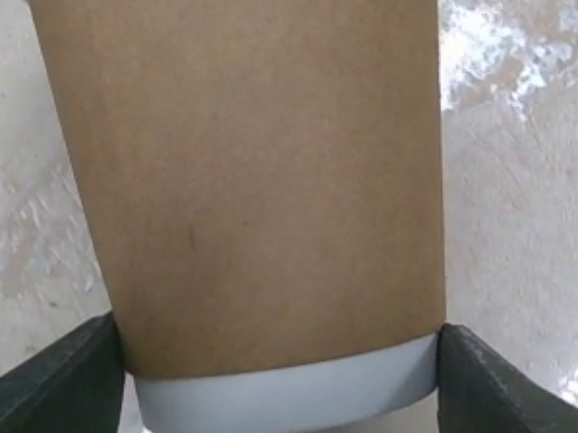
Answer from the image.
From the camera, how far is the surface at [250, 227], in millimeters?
118 mm.
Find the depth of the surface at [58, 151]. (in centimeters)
20.5 cm.
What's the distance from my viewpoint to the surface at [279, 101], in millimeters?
116 mm.
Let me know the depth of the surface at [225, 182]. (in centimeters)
11.8 cm.
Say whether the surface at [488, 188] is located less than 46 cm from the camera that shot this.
Yes.
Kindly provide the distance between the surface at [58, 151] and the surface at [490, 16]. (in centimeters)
12.2 cm.
